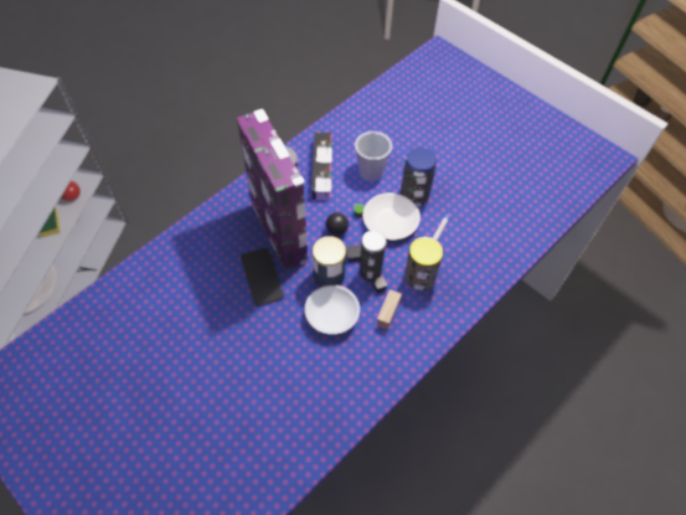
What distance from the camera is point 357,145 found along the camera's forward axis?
1.516 m

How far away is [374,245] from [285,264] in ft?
0.724

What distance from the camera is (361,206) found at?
1.500m

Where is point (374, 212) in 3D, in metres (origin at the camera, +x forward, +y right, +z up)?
(1.507, 0.074, 0.109)

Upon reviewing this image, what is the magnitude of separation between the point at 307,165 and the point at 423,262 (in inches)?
17.86

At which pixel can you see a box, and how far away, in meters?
(321, 165), 1.544 meters

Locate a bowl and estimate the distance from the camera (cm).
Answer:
[331,309], 137.2 cm

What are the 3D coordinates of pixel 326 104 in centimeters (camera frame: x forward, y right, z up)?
(278.2, -7.4, 68.5)

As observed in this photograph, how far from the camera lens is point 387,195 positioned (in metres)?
1.513

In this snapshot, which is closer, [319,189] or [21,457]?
[21,457]

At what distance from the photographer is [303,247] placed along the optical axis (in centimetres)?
137.9

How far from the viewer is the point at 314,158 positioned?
155.7 centimetres

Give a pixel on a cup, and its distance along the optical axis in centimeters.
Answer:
(372,149), 156.2 centimeters

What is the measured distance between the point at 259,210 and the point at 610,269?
151.3 cm

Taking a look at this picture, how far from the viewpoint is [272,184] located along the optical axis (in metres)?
1.186

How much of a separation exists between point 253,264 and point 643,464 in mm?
1426

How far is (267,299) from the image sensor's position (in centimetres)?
137.7

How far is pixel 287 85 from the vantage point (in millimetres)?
2844
